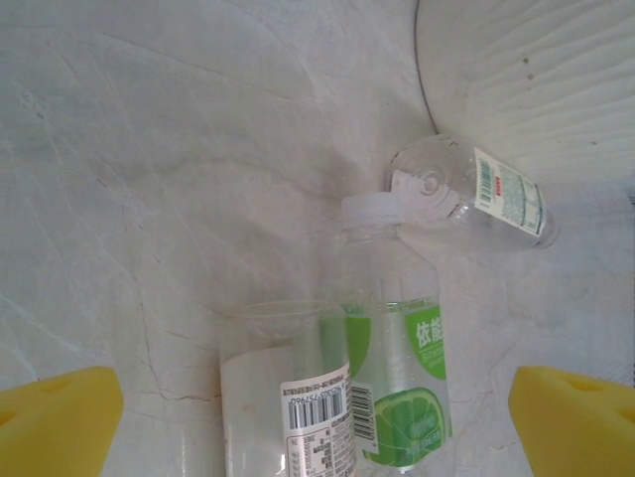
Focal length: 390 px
Question: Can you tell if the white barcode label seen at (298, 402) is closer to the camera than the green lime label seen at (402, 373)?
Options: Yes | No
Answer: Yes

Question: in the picture how much farther away point (574, 224) is than point (545, 154)
Options: 990mm | 486mm | 239mm | 117mm
Answer: 239mm

Question: Checking: how far is point (519, 230) from the white barcode label seen at (298, 402)?
Options: 205mm | 404mm
Answer: 205mm

Question: Between point (480, 76) and point (158, 163), which is nearer the lens?
Options: point (480, 76) | point (158, 163)
Answer: point (158, 163)

Question: In this picture, how far from the camera is point (519, 230)?
Options: 921mm | 271mm | 499mm
Answer: 271mm

